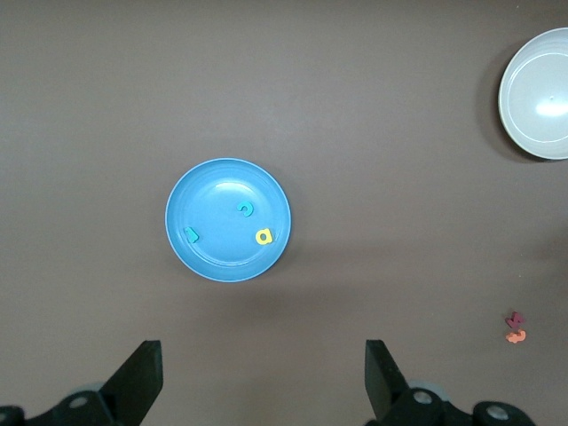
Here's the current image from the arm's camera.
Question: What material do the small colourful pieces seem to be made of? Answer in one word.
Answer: Plastic

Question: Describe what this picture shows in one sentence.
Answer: A blue plate holding three small colourful pieces and a white dish sit on a plain greyish-brown surface, with two small pieces at the right and black gripper fingers at the bottom edge.

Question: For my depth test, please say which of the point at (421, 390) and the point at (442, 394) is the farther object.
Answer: point at (442, 394)

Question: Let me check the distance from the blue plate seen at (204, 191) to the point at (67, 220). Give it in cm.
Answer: 23.6

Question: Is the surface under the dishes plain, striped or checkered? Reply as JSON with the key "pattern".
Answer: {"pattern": "plain"}

